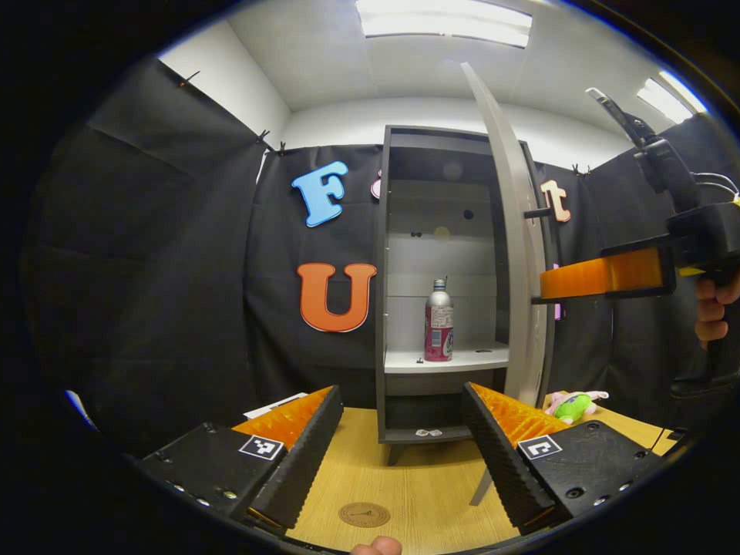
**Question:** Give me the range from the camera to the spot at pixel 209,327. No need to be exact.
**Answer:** 0.74 m

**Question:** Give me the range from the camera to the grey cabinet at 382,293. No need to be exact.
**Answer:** 0.45 m

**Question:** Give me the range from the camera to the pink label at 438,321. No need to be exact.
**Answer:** 0.46 m

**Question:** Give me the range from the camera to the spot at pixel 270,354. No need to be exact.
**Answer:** 0.89 m

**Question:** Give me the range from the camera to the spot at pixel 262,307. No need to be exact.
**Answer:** 0.91 m

